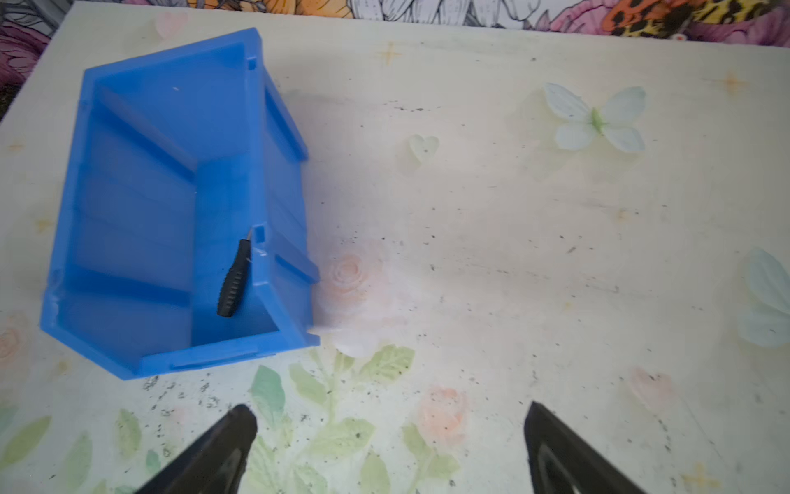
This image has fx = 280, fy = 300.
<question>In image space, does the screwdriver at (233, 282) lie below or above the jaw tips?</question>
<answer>Above.</answer>
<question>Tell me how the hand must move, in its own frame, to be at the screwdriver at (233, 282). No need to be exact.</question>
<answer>15 centimeters to the left, 5 centimeters down, 17 centimeters forward.</answer>
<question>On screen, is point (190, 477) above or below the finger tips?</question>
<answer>Below.</answer>
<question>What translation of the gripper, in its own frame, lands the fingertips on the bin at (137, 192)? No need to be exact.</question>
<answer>22 centimeters to the left, 3 centimeters up, 18 centimeters forward.</answer>
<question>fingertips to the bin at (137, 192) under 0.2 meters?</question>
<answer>No.</answer>
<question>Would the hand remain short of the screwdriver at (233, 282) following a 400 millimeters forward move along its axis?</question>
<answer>No.</answer>
